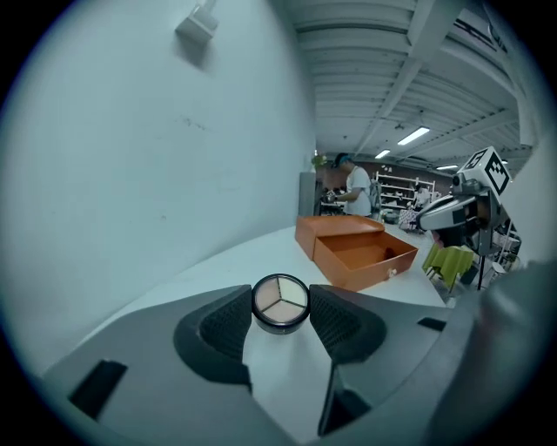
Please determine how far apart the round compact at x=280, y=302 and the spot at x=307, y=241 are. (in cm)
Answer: 25.5 cm
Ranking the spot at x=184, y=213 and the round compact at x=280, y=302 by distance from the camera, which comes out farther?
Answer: The spot at x=184, y=213
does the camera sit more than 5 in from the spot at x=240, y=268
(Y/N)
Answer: Y
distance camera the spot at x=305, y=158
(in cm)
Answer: 119.6 cm
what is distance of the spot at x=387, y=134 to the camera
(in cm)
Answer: 241.9 cm
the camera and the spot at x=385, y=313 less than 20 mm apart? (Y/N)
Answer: N
